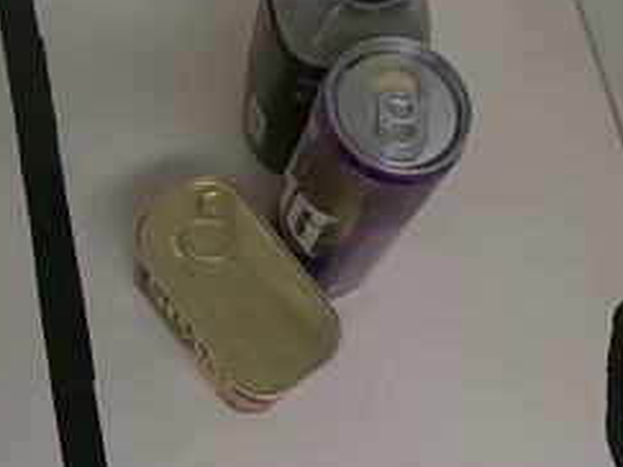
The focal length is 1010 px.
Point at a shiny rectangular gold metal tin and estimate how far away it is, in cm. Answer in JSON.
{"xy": [249, 311], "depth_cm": 43.4}
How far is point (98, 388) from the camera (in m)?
0.456
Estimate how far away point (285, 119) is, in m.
0.450
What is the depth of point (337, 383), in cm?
48.1
